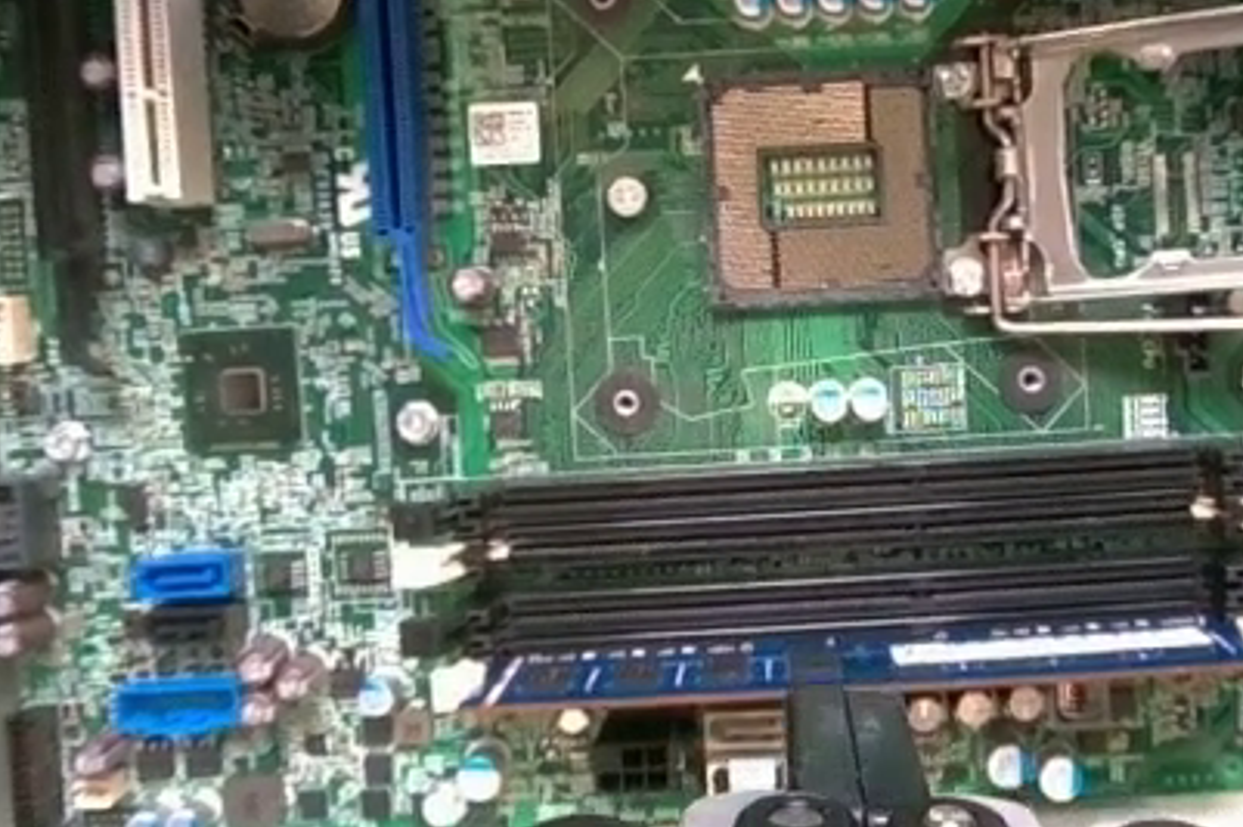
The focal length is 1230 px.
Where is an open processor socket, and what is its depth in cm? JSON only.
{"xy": [819, 187], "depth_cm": 22.6}
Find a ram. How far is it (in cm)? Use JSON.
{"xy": [698, 667], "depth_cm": 21.4}
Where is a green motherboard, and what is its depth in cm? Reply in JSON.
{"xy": [575, 246], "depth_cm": 22.8}
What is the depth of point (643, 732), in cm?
22.1
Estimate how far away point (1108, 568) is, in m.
0.22
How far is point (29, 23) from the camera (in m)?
0.22
